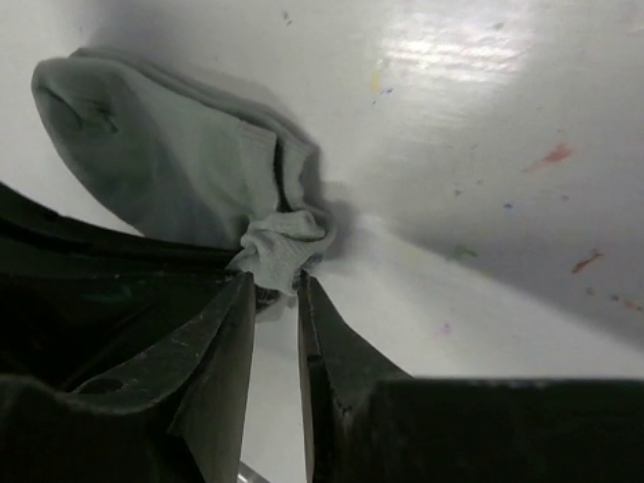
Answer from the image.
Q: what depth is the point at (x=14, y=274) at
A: Roughly 159 millimetres.
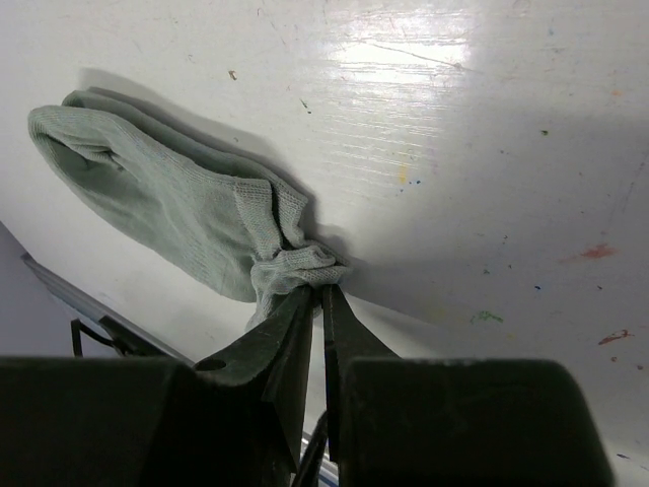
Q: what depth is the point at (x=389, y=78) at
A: Roughly 88 millimetres.
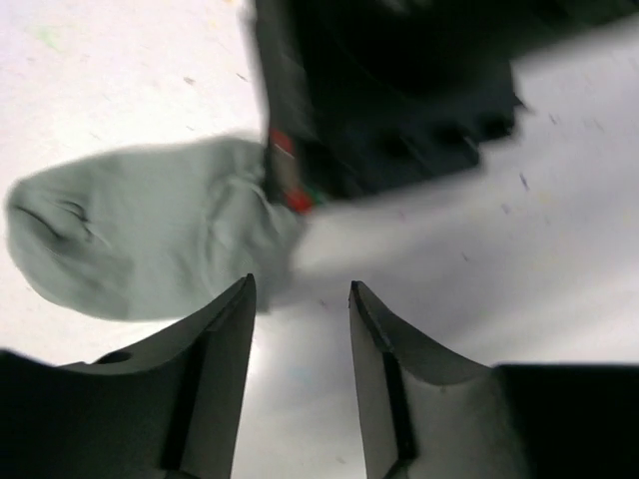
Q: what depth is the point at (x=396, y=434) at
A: Roughly 60 millimetres.
